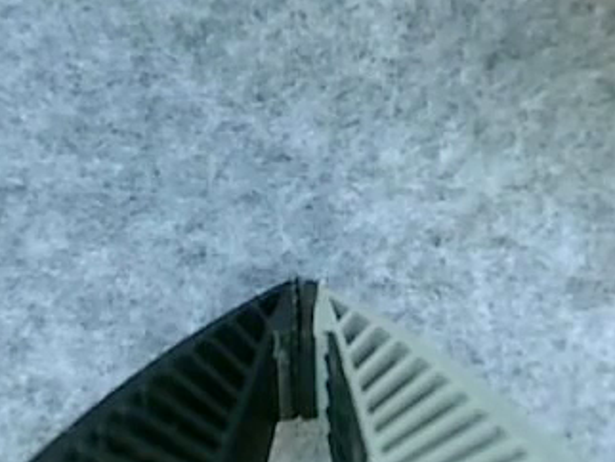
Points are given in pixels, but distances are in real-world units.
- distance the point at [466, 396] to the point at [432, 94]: 34mm
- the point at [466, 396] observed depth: 94mm
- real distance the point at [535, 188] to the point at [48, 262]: 61mm
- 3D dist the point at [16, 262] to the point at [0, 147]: 15mm
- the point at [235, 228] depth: 107mm
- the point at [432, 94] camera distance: 100mm
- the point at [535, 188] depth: 103mm
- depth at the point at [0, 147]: 104mm
